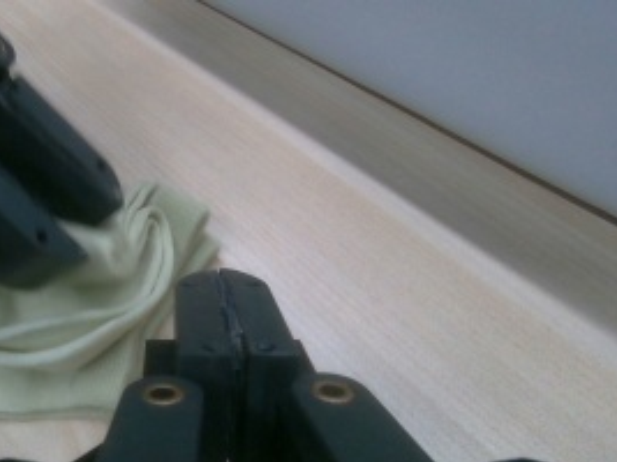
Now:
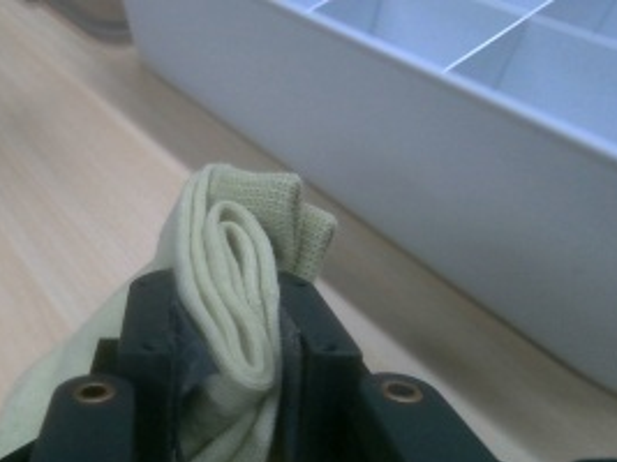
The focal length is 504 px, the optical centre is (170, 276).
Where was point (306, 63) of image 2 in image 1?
out of view
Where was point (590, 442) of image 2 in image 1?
out of view
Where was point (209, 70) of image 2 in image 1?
out of view
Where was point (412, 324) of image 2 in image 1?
[487, 220]
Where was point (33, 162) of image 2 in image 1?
[45, 84]
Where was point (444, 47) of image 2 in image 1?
out of view
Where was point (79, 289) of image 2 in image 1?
hidden
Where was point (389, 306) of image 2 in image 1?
[458, 202]
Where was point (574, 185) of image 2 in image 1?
out of view
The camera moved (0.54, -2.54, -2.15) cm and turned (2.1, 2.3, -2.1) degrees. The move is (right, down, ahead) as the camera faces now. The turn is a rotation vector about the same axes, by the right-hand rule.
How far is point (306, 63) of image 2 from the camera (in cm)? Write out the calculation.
Match in image 1: out of view, so can't triangulate
Depth by eye ~ 18.2 cm
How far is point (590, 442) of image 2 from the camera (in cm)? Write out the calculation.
Match in image 1: out of view, so can't triangulate
Depth by eye ~ 15.3 cm
